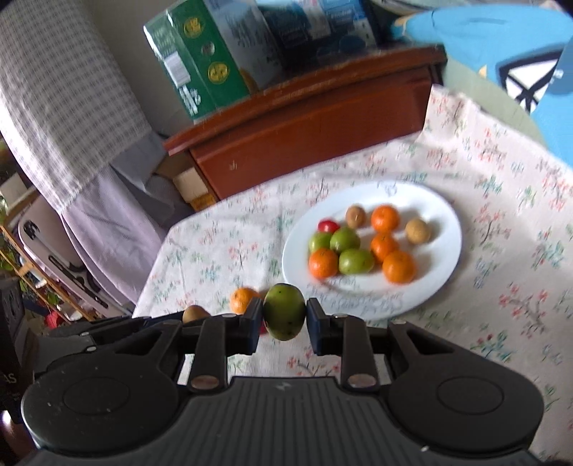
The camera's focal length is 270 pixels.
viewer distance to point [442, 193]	0.290 m
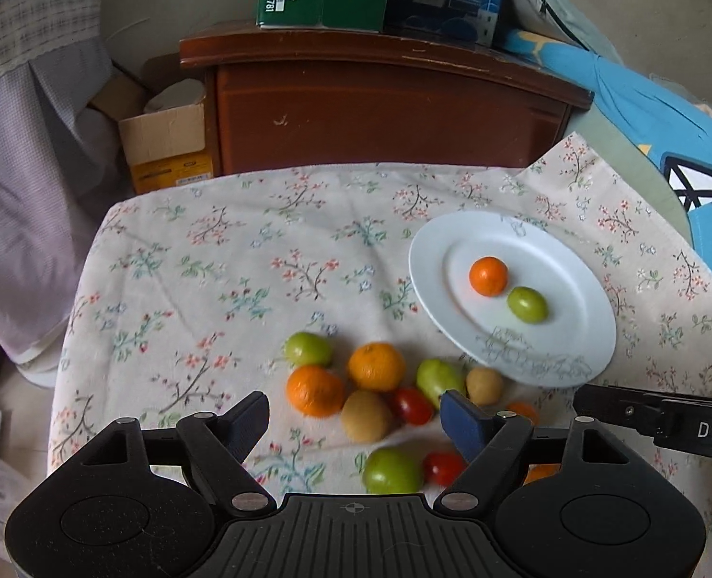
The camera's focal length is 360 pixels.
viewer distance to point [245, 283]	0.270 m
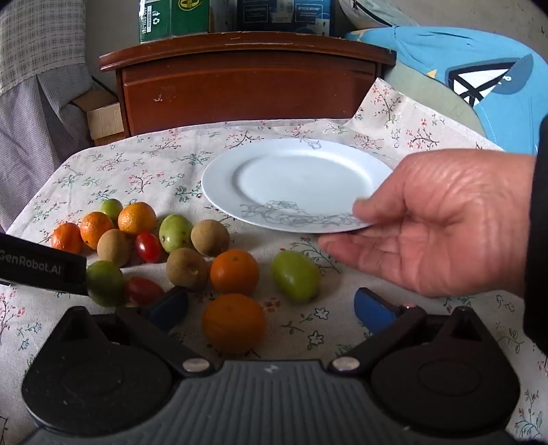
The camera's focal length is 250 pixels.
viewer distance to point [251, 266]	0.150 m
